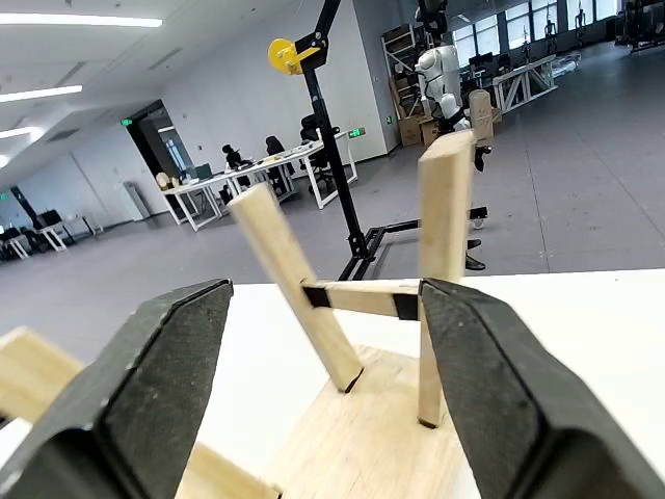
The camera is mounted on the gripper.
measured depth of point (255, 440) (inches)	13.7
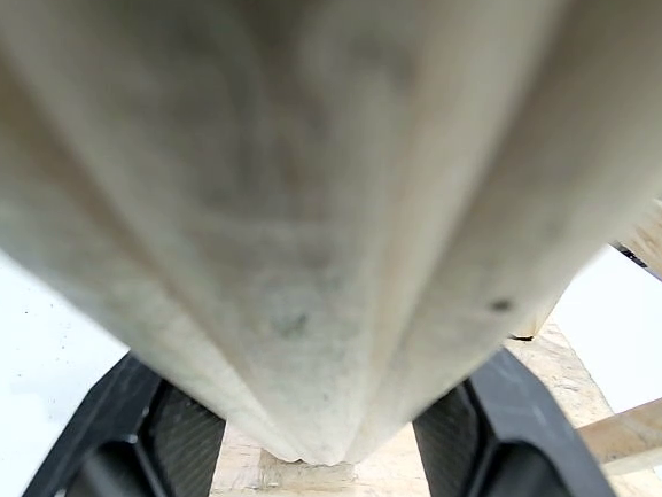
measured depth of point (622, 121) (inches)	1.4
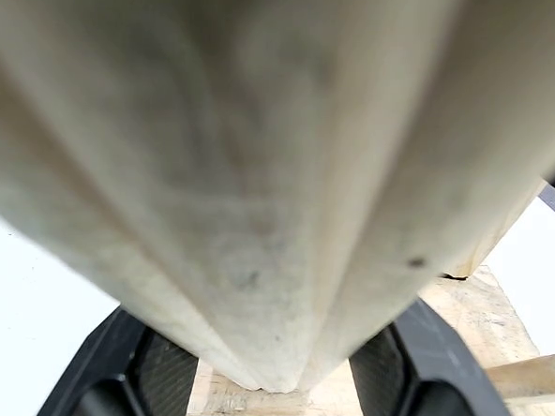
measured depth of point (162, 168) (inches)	1.5
